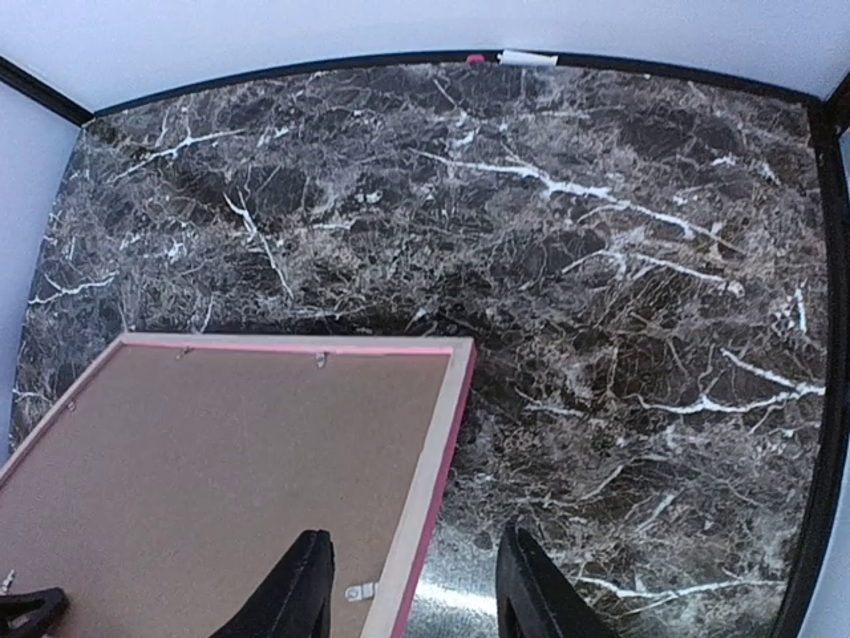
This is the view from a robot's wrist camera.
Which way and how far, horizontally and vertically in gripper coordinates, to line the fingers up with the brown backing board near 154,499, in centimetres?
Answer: 18.1 cm to the left / 14.1 cm down.
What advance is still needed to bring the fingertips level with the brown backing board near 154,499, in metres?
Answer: Around 0.124 m.
